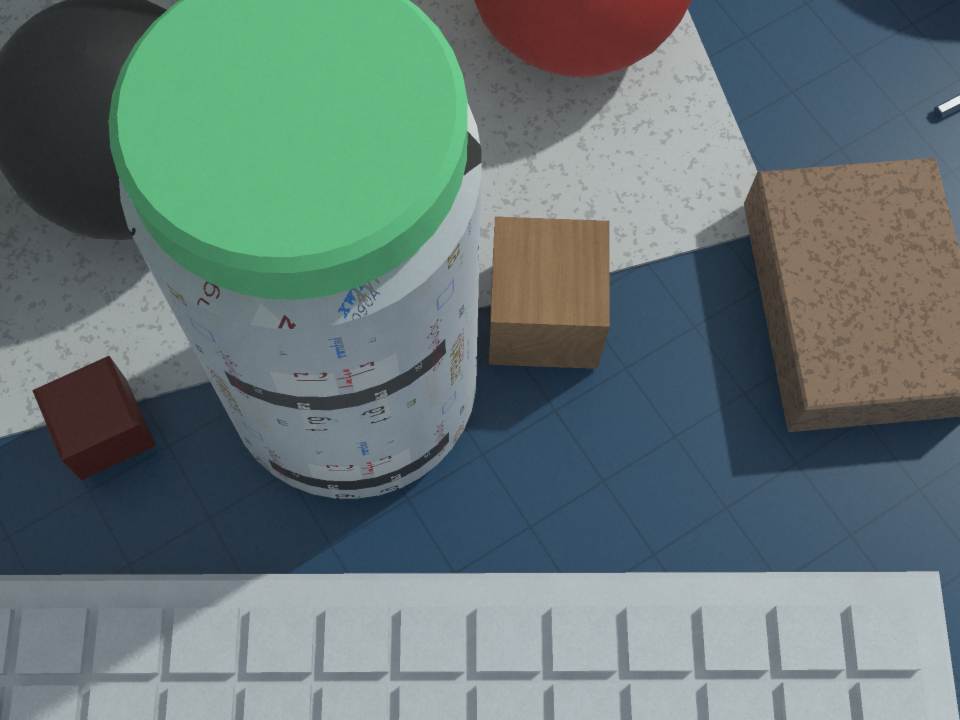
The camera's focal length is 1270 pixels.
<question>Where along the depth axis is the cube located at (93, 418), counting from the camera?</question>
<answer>0.330 metres</answer>
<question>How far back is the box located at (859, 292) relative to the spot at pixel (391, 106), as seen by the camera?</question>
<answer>0.124 metres</answer>
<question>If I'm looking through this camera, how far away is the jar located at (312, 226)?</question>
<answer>0.214 metres</answer>
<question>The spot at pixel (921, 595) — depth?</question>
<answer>0.325 metres</answer>
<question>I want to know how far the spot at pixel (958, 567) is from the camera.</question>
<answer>0.342 metres</answer>
